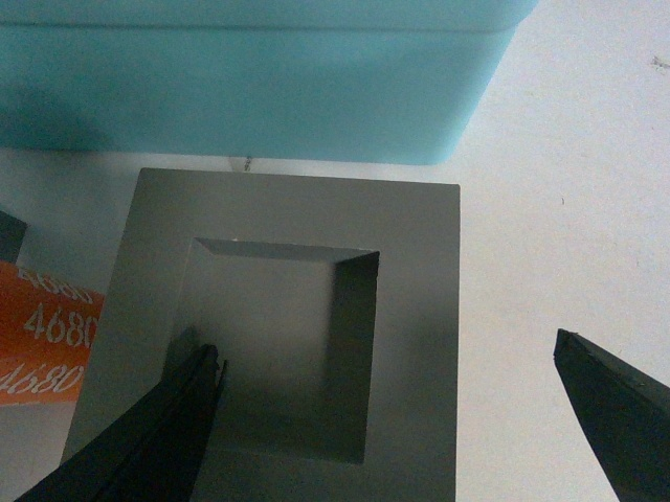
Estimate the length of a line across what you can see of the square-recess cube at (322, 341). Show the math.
Real size ≈ 8.8 cm
Edge pixels: (99, 332), (457, 347)
Apparent size = √((457 - 99)² + (347 - 332)²) = 358 px
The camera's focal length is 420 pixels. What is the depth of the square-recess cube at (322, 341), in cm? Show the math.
Depth = focal length × real size / apparent size = 420 × 8.8 / 358 = 10.3 cm
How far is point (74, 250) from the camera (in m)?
0.202
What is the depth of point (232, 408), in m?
0.104
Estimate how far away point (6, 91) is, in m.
0.168
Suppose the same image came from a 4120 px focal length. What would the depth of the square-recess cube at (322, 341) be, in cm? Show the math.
Depth = focal length × real size / apparent size = 4120 × 8.8 / 358 = 101.3 cm
